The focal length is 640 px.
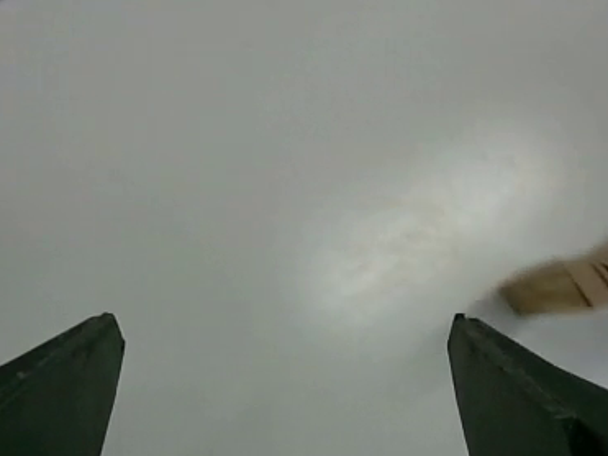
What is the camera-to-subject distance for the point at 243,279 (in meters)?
0.495

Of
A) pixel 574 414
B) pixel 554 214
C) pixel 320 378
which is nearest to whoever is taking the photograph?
pixel 574 414

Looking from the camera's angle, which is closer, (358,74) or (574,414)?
(574,414)

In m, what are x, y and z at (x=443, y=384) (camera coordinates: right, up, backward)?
(0.107, -0.120, -0.489)

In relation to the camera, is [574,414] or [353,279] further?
[353,279]

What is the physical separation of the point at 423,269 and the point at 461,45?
19.4 cm

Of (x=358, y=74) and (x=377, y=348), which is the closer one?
(x=377, y=348)

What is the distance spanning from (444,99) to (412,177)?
74 millimetres

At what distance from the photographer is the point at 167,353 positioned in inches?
18.97

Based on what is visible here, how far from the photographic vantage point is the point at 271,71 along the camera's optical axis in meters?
0.528

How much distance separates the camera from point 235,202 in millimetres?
506

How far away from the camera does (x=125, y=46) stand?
524mm

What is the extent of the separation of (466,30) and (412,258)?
0.202 meters

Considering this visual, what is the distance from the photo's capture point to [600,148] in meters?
0.533

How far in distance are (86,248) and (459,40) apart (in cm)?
34.9

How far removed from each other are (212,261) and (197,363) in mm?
78

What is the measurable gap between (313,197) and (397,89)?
0.379 ft

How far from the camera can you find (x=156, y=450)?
46.9cm

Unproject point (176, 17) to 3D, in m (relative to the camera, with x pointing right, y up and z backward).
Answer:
(-0.105, 0.172, -0.532)

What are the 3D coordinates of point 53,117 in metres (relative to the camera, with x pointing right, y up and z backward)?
(-0.198, 0.087, -0.510)

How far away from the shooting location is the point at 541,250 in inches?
20.20

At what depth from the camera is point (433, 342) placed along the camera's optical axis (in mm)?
495

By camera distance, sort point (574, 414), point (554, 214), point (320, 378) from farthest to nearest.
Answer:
point (554, 214) > point (320, 378) > point (574, 414)
